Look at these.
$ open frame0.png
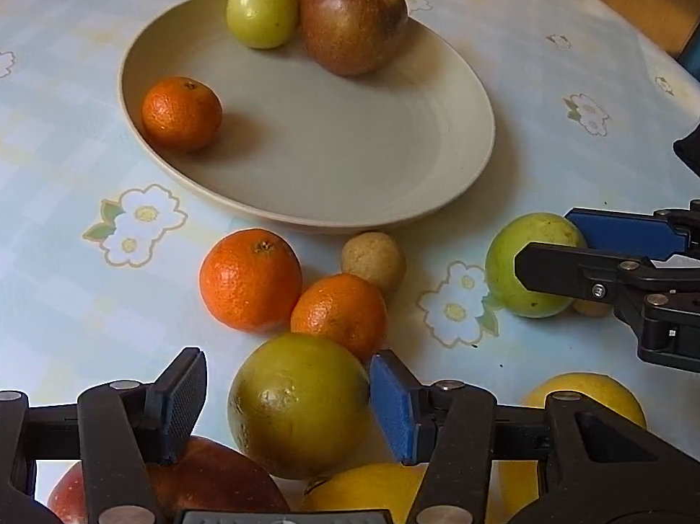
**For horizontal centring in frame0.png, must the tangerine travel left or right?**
right

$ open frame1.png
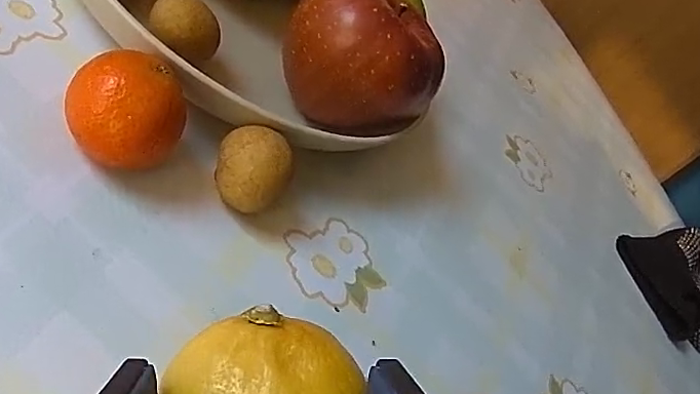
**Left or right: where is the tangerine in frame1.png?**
left

